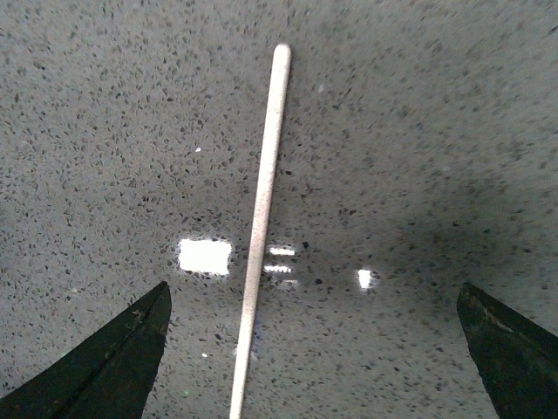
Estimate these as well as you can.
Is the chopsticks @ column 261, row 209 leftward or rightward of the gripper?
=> Left, that's it.
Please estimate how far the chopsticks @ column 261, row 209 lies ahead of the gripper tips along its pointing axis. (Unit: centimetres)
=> About 6.0 cm.
